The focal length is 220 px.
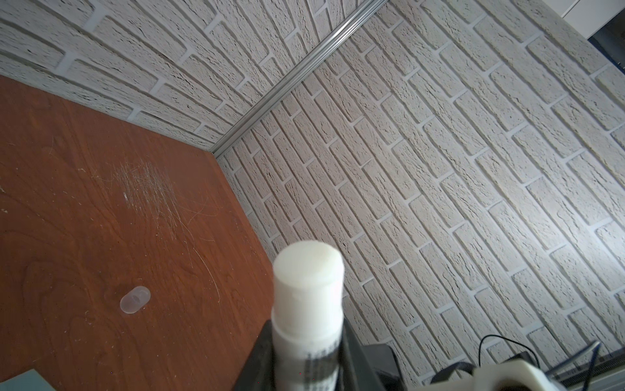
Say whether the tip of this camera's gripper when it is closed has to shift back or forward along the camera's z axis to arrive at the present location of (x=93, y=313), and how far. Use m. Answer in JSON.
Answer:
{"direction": "forward", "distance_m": 0.174}

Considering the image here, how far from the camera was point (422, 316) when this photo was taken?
0.599 metres

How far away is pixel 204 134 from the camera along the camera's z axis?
714mm

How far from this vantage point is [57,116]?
37.0 centimetres

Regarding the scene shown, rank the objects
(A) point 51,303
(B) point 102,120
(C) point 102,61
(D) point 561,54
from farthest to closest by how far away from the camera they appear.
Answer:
(D) point 561,54
(B) point 102,120
(C) point 102,61
(A) point 51,303

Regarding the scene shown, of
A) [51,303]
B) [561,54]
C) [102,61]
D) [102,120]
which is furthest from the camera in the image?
[561,54]

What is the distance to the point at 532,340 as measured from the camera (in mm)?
529

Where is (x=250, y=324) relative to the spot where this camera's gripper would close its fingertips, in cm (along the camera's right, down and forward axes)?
(-11.9, 19.0, 37.7)

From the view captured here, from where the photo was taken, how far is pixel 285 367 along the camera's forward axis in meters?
0.071

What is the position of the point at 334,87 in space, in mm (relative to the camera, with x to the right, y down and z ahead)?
(87, -340, 687)

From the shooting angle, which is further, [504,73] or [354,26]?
[354,26]

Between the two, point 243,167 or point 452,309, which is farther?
point 243,167

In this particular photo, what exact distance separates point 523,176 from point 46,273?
2.890 feet

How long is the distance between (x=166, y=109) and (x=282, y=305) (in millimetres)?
668

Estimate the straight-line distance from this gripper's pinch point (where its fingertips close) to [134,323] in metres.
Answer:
0.325

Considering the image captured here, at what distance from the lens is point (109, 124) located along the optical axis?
0.451 meters

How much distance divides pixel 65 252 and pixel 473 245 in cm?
78.9

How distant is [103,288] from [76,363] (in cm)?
8.3

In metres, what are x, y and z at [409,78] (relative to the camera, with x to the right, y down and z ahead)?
(0.287, -0.329, 0.617)

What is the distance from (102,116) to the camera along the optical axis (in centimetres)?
44.9

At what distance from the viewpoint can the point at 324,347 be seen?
71mm

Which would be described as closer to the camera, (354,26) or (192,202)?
(192,202)

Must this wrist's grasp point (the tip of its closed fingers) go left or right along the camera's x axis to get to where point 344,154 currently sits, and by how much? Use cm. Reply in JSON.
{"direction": "right", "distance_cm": 11.5}

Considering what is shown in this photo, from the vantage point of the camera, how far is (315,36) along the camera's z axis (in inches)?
25.52

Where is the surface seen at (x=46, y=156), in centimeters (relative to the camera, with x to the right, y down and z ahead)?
(-38.1, -6.6, 32.1)

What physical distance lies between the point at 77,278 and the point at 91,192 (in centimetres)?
13.9

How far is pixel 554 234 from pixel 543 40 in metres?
0.430
